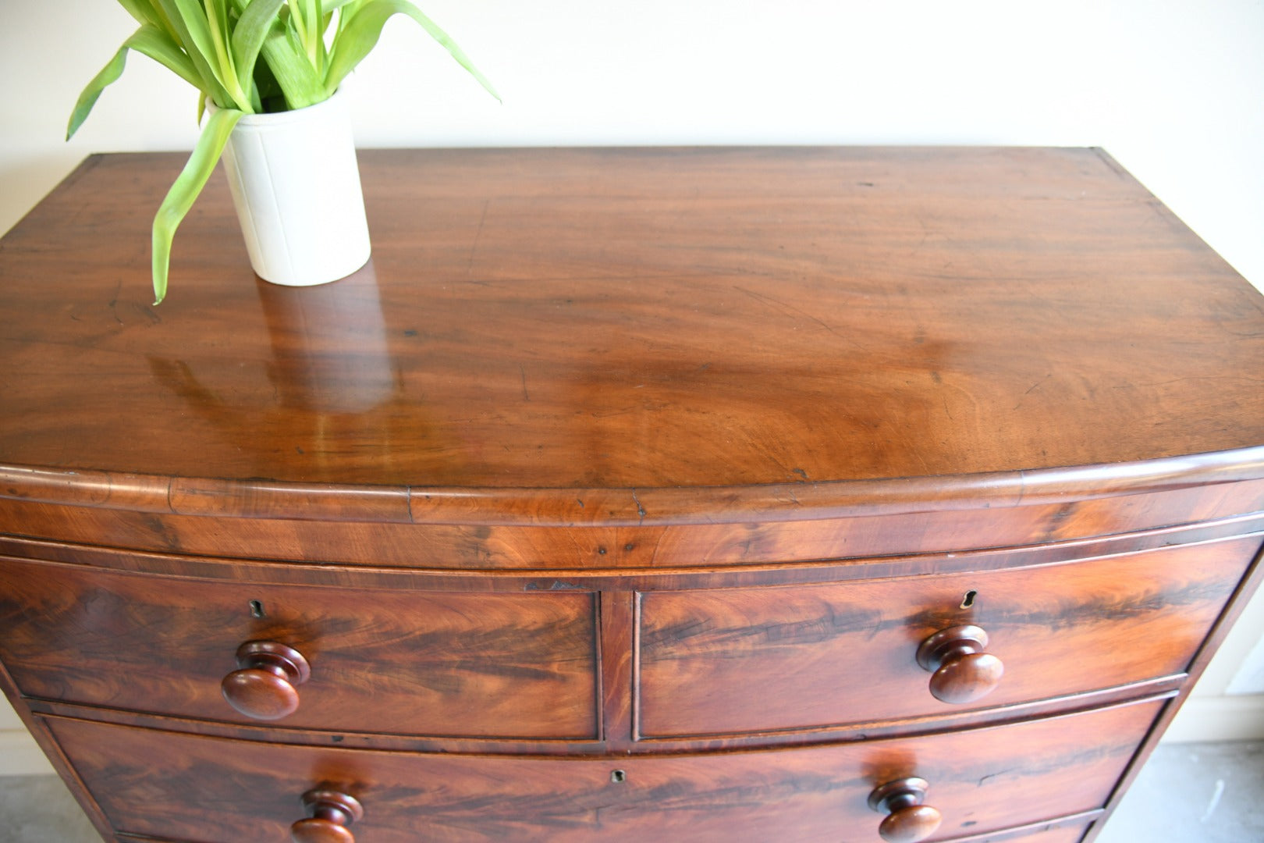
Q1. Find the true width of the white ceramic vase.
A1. In reality, the white ceramic vase is 14.5 cm wide.

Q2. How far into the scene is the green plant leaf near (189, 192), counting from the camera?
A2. The distance from the camera to the green plant leaf near (189, 192) is 87.4 cm.

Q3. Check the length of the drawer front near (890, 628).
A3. The longest side of the drawer front near (890, 628) is approximately 48.4 cm.

